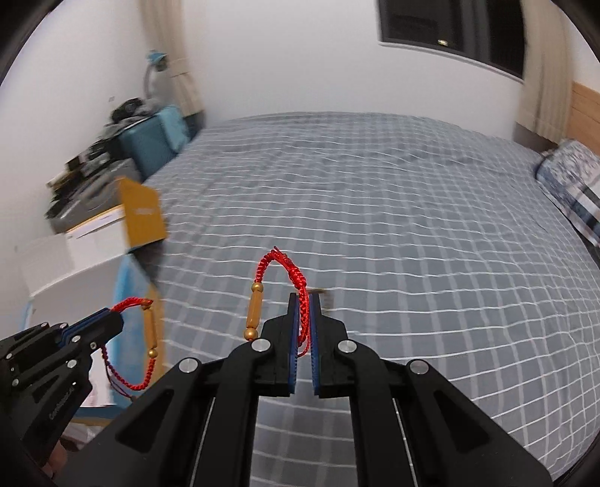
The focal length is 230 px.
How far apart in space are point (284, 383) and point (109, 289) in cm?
39.9

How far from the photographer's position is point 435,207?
50.8 cm

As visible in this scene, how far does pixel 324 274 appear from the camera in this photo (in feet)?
1.212

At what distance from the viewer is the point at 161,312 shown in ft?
1.066

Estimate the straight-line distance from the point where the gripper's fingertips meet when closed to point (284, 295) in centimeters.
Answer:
22.2

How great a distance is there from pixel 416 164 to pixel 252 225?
0.574 metres

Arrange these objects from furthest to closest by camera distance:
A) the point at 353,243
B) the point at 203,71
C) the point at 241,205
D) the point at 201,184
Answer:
1. the point at 203,71
2. the point at 201,184
3. the point at 241,205
4. the point at 353,243

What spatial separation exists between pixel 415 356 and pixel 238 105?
1261mm

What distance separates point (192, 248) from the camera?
0.441m

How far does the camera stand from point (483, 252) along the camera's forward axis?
37.7 cm

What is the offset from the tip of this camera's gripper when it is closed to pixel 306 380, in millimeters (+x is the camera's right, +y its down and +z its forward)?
(-1, 132, 120)

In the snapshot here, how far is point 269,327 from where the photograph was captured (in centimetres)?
9.1

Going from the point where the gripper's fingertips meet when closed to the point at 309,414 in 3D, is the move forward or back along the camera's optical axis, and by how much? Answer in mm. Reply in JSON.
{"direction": "forward", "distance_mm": 88}

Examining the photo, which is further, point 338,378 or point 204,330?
point 204,330

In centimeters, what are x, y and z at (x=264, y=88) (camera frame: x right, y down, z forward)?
(-20.7, -76.4, 93.6)

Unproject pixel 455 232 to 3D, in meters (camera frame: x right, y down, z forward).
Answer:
(0.329, -0.026, 0.435)

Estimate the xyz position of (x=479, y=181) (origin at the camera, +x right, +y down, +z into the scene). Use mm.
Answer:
(575, -210, 592)

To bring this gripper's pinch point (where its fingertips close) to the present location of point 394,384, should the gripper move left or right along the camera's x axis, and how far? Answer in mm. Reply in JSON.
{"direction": "right", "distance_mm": 28}

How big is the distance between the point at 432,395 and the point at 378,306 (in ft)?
0.898

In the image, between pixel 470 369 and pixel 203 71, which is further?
pixel 203 71

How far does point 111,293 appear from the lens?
290 mm

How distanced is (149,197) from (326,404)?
0.495m

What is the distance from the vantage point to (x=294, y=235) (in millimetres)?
450

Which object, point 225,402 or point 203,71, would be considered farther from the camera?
point 203,71

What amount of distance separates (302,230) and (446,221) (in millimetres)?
331

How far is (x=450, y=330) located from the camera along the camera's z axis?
0.269 m

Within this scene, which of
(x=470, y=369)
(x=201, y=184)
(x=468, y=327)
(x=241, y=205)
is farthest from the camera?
(x=201, y=184)
